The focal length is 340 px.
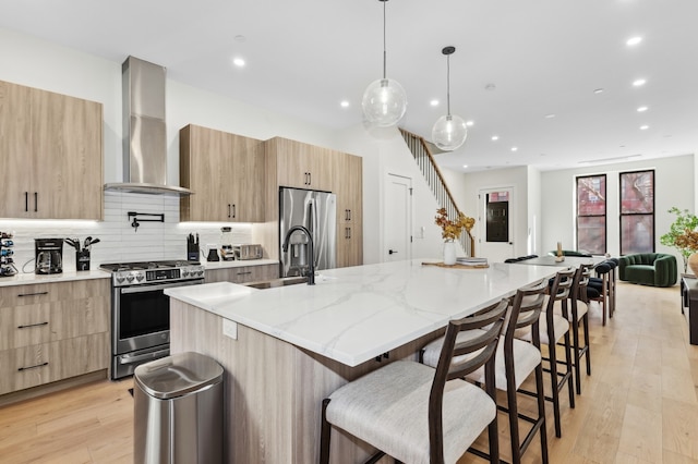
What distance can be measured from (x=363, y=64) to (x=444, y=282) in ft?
7.90

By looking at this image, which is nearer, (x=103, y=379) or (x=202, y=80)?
(x=103, y=379)

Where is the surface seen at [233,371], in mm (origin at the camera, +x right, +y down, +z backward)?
(-496, 604, -1477)

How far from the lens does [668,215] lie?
771 centimetres

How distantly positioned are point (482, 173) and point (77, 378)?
9370 mm

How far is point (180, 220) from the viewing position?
3.89m

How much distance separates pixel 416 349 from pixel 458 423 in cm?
80

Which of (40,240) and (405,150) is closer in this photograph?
(40,240)

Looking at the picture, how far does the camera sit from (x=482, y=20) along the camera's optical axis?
273 centimetres

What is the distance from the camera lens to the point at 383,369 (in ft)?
4.81

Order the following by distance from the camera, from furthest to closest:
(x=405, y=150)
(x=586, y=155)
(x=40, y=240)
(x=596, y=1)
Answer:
1. (x=586, y=155)
2. (x=405, y=150)
3. (x=40, y=240)
4. (x=596, y=1)

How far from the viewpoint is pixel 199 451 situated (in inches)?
54.3

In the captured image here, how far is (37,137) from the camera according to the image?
278 cm

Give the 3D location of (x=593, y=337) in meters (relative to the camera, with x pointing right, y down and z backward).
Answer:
(2.91, 1.25, -4.08)

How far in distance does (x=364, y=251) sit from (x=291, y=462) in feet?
13.7

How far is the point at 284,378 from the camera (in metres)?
1.24

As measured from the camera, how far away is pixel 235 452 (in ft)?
4.91

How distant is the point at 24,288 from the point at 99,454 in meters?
1.43

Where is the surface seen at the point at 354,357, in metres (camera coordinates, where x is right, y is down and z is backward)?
(0.02, 0.35, -0.95)

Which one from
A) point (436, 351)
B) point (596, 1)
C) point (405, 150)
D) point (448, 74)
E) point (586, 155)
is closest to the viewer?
point (436, 351)

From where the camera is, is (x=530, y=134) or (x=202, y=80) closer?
(x=202, y=80)

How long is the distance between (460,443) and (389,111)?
83.6 inches

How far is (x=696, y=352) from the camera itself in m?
3.52
